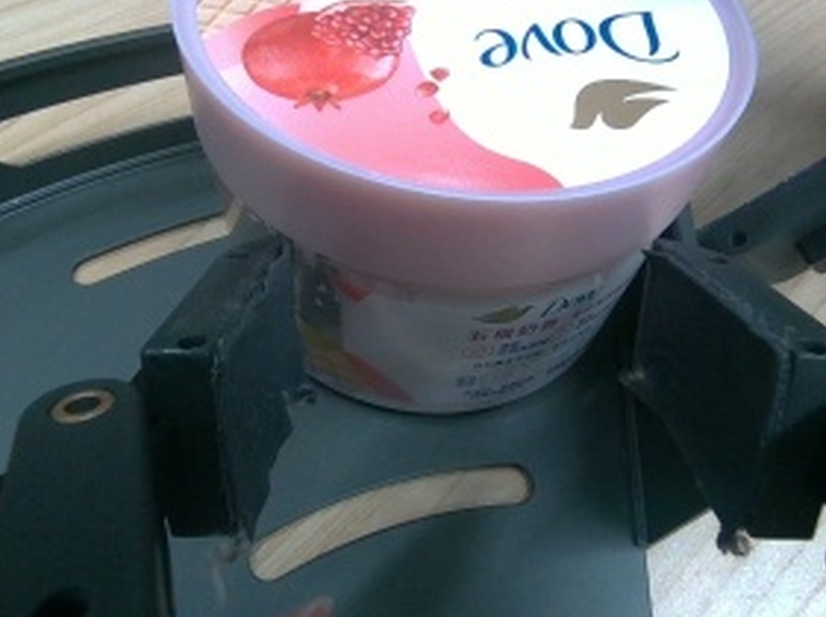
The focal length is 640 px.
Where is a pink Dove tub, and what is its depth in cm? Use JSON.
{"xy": [468, 71], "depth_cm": 9.6}
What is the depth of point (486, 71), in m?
0.10
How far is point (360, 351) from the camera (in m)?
0.12
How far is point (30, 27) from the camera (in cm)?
20.8
